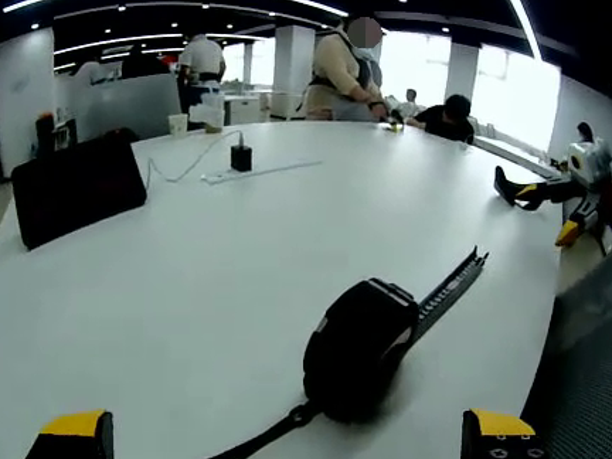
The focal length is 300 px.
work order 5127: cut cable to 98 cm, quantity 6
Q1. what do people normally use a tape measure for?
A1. measuring lengths

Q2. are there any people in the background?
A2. yes, there are several people in the background.

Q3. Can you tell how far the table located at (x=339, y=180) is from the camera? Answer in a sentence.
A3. The table located at (x=339, y=180) is at a depth of 62.2 centimetres.

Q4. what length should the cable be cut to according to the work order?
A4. the work order says to cut the cable to 98 cm.

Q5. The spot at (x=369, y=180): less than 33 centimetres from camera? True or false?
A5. False.

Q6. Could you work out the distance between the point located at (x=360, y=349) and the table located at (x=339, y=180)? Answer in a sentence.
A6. Taking depth into account, the point located at (x=360, y=349) and the table located at (x=339, y=180) are 50.1 centimetres apart.

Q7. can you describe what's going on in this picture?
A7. a big white table fills most of the view, with a black tape measure up close and a dark flat panel, a cable and a small black box farther back. behind it there are several people in a bright office with large windows and ceiling lights. part of a robotic arm or gripper shows on the right.

